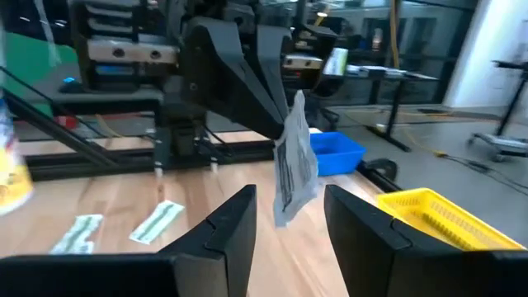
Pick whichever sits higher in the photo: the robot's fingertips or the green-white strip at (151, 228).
the robot's fingertips

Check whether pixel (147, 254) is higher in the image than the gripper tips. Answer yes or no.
no

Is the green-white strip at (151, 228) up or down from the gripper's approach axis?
down

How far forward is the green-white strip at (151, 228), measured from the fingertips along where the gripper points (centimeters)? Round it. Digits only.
22

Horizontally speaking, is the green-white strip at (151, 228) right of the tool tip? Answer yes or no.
no

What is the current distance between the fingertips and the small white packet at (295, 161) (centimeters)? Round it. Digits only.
2

